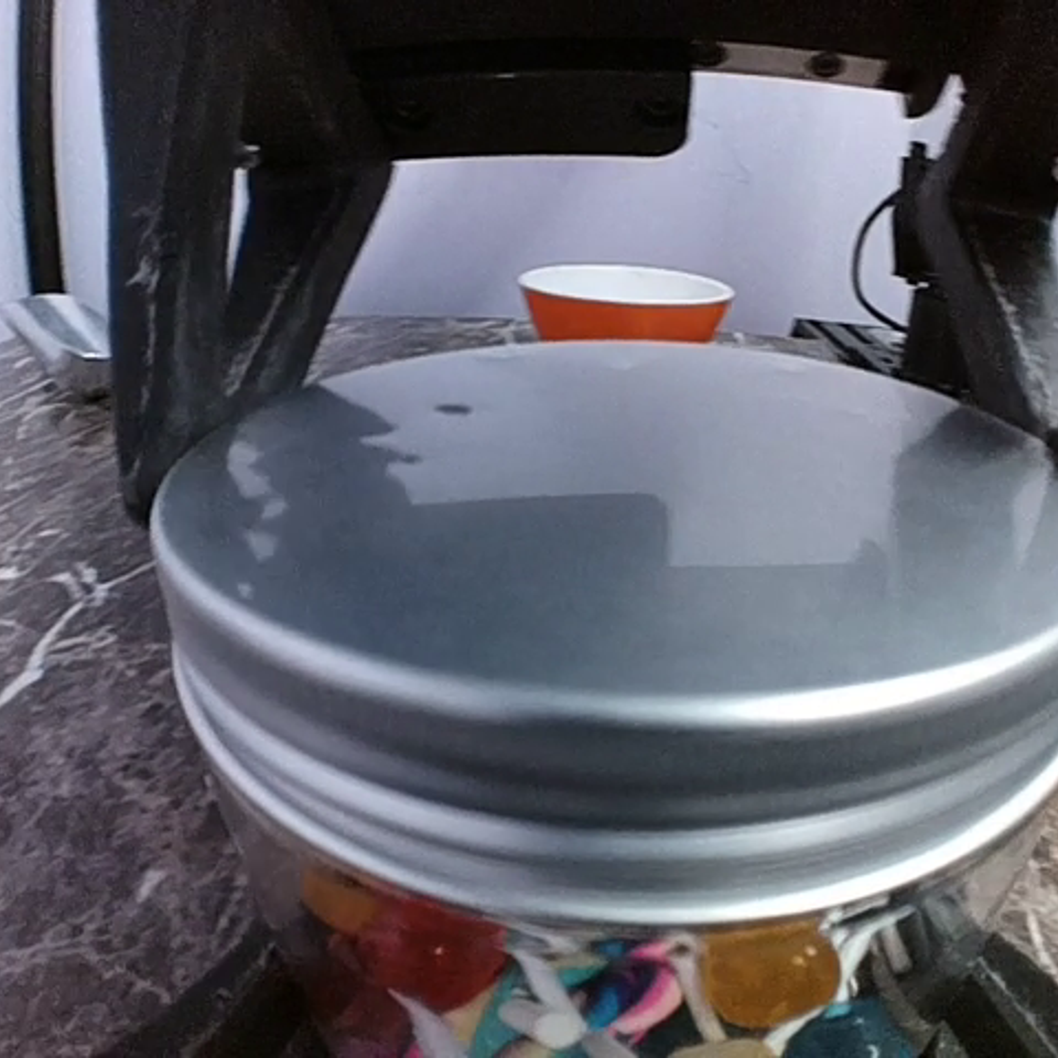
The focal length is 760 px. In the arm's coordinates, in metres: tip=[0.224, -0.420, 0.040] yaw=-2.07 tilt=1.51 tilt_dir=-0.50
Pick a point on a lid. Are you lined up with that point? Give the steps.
Lid: pixel (644, 633)
Where the gripper would land if lowered straight down: (616, 934)
Offset right in the image ≈ -0.003 m
Offset up in the image ≈ -0.023 m, after correcting for the viewing angle (in raw pixels, the point is above the landing spot)
Image right, in the arm's axes = (cos(yaw), sin(yaw)) = (cos(-2.07), sin(-2.07)) = (-0.479, -0.878)
Image up, in the arm's axes = (-sin(yaw), cos(yaw)) = (0.878, -0.479)
Move = offset right × image right + offset up × image up = -0.003 × (-0.479, -0.878) + (-0.023) × (0.878, -0.479) = (-0.019, 0.014) m
Goal = tip + move = (0.224, -0.420) + (-0.019, 0.014) = (0.205, -0.406) m
Length of the move = √((-0.019)² + 0.014²) = 0.024 m
Lined up (within 0.02 m)? 0.024 ≥ 0.02, so no
